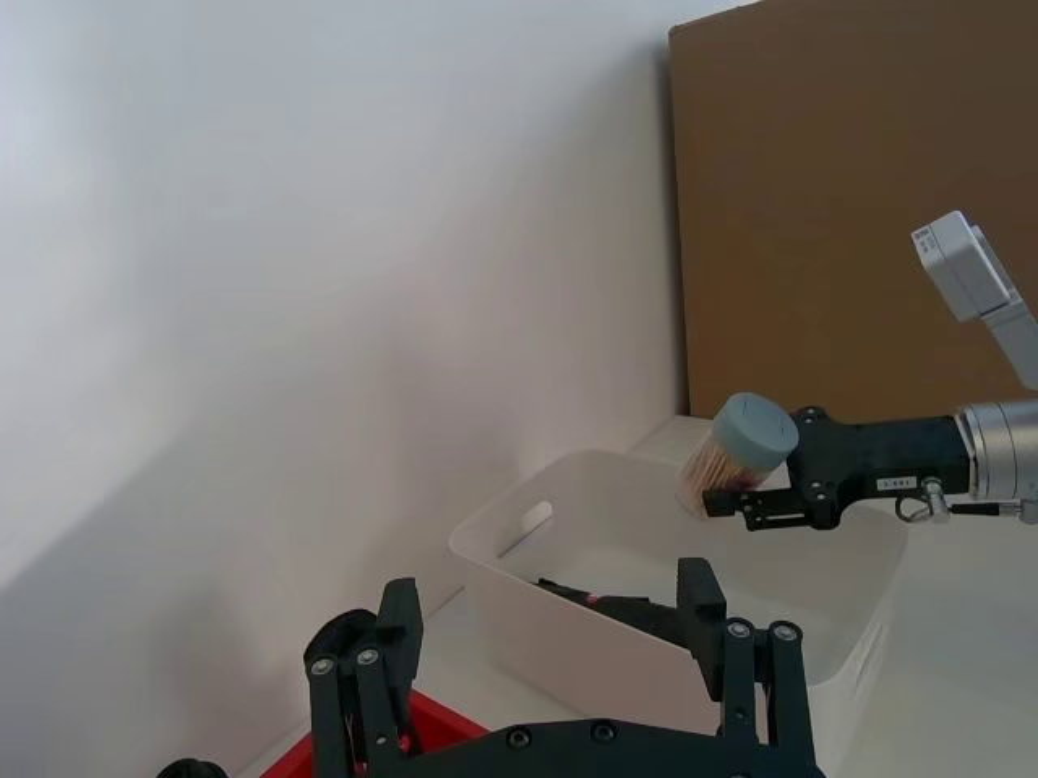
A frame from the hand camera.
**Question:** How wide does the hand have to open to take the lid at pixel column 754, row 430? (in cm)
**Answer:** 4.7 cm

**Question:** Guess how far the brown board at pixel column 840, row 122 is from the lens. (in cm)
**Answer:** 67.1 cm

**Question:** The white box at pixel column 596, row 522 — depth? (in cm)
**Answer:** 63.4 cm

